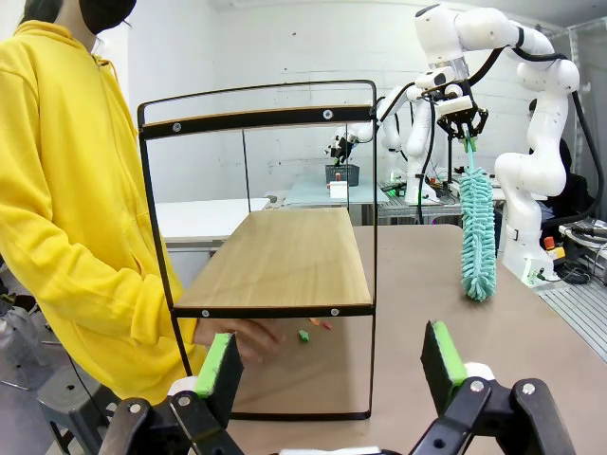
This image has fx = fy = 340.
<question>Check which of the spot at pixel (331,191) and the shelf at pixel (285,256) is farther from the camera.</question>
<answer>spot at pixel (331,191)</answer>
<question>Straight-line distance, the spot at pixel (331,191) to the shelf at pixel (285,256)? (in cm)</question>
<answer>159.7</answer>
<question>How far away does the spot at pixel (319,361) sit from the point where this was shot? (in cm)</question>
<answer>47.9</answer>
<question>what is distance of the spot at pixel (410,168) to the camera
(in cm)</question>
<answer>199.6</answer>
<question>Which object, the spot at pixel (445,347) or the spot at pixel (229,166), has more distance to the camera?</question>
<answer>spot at pixel (229,166)</answer>
